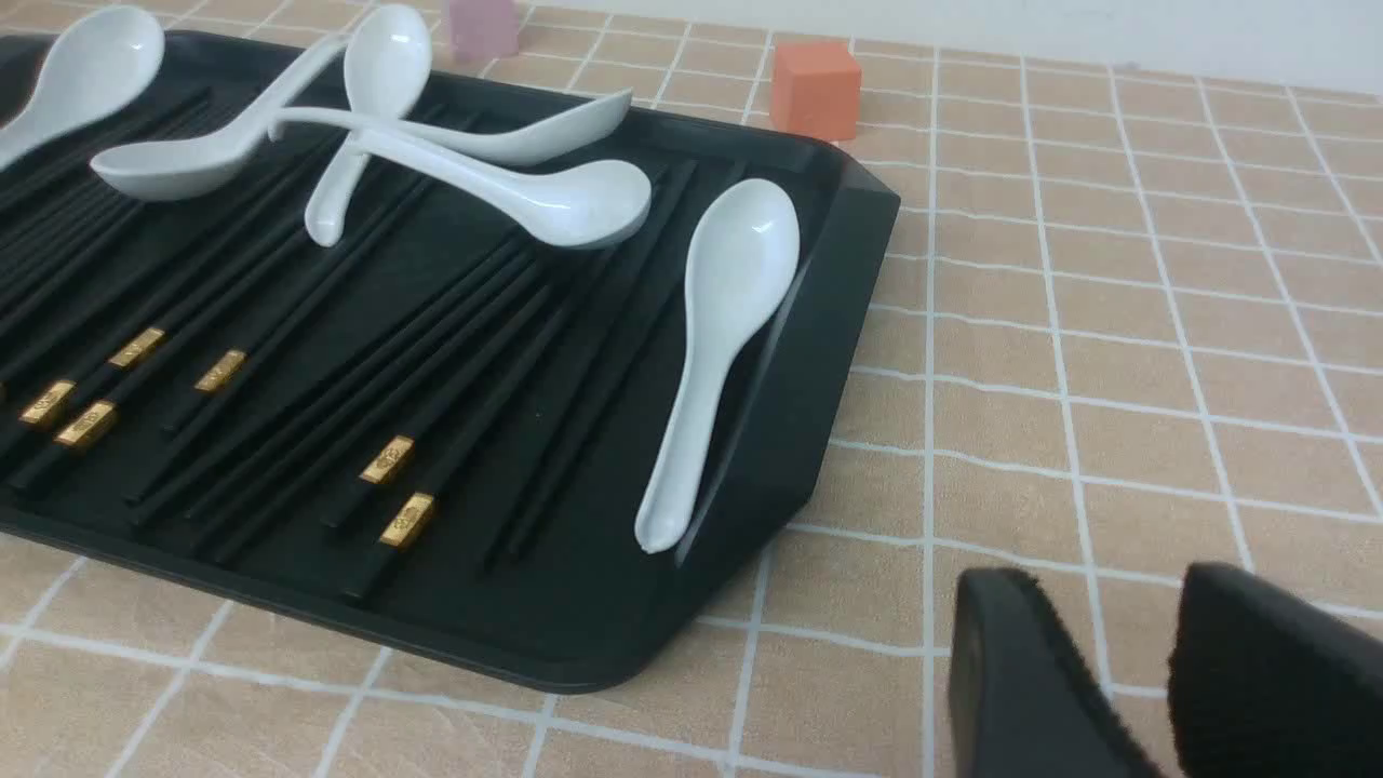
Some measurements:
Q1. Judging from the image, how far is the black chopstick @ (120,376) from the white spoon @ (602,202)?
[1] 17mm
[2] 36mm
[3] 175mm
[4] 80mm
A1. 3

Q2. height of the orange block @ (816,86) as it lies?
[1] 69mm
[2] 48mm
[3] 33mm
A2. 3

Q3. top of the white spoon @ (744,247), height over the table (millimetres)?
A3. 32mm.

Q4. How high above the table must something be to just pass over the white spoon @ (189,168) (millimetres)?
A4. 27mm.

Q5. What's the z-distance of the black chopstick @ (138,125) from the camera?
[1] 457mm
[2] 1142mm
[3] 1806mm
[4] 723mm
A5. 1

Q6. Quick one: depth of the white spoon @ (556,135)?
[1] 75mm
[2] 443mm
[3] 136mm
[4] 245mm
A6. 2

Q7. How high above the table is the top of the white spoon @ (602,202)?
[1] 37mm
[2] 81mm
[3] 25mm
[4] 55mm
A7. 1

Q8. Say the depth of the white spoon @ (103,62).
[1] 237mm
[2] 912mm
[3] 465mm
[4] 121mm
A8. 3

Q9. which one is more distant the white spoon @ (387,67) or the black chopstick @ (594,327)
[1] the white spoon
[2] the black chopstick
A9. 1

